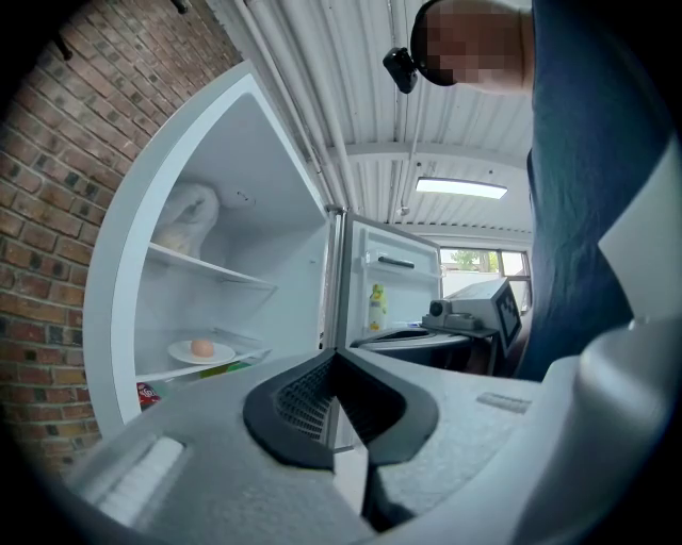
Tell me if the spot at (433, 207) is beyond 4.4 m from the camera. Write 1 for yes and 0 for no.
0
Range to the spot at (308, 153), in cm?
The camera is 138.4 cm from the spot at (308, 153).
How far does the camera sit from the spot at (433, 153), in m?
The spot at (433, 153) sits about 1.339 m away.
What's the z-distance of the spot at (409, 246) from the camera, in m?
0.604 m, roughly.
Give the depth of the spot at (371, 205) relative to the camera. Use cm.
272.4 cm or so.
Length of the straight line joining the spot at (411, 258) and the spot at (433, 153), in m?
~1.563 m
